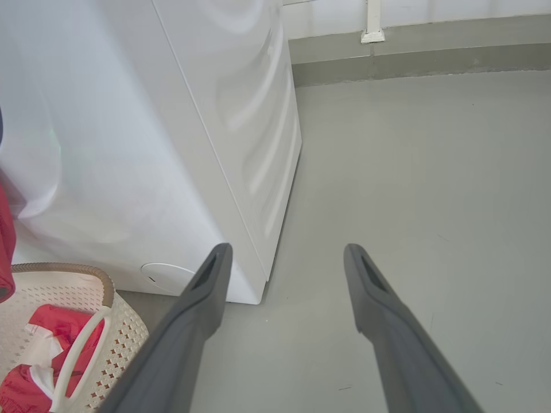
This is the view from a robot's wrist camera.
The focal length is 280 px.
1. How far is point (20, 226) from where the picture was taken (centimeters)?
34.4 centimeters
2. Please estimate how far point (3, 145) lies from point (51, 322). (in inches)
12.2 inches
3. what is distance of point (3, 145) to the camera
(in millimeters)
265 millimeters
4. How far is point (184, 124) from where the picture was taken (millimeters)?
211 millimeters
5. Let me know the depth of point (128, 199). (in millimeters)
254 millimeters
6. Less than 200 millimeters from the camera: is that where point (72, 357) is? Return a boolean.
False
